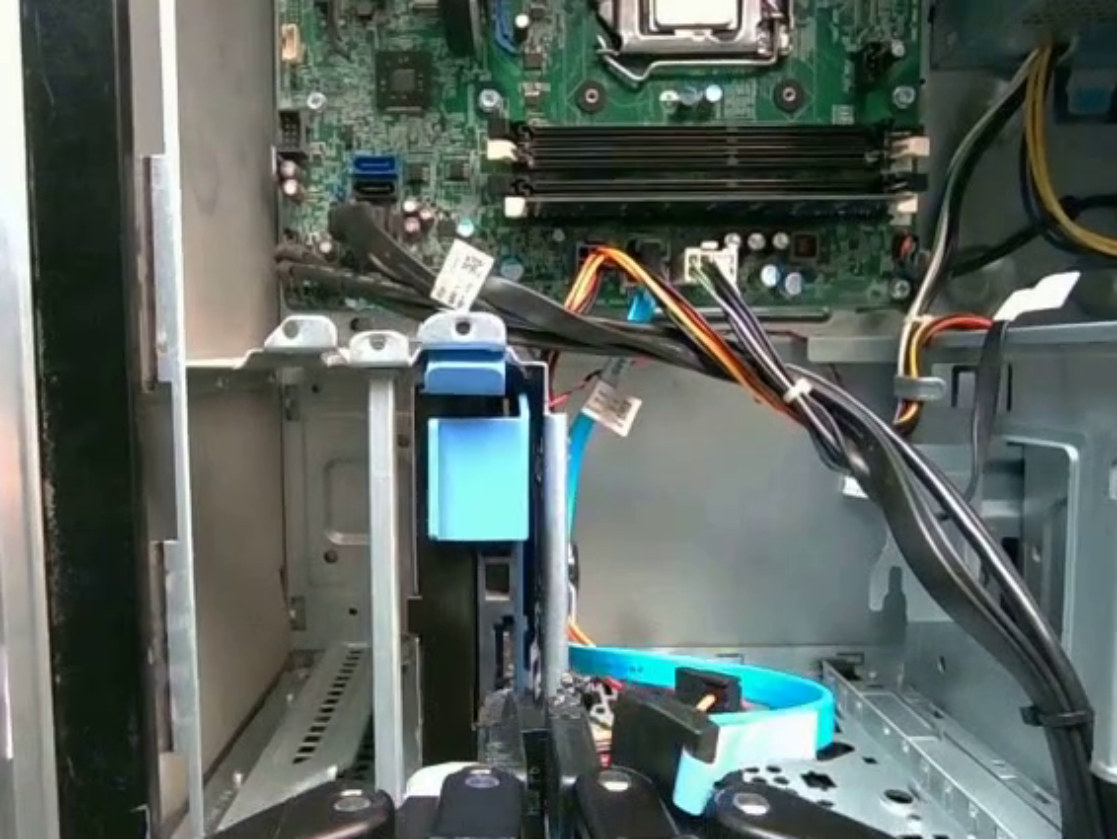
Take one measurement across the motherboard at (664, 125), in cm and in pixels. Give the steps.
Physical size ≈ 24.0 cm
Edges: (279, 125), (920, 125)
Size in pixels = 920 - 279 = 641 px
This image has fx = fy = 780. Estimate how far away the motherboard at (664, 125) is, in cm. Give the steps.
Depth = focal length * physical size / size in pixels = 780 * 24.0 / 641 = 29.2 cm
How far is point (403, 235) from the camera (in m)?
0.297
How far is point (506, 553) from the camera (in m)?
0.170
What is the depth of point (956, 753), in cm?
25.8
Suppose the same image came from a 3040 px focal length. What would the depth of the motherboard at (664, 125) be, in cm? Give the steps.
Depth = focal length * physical size / size in pixels = 3040 * 24.0 / 641 = 113.8 cm
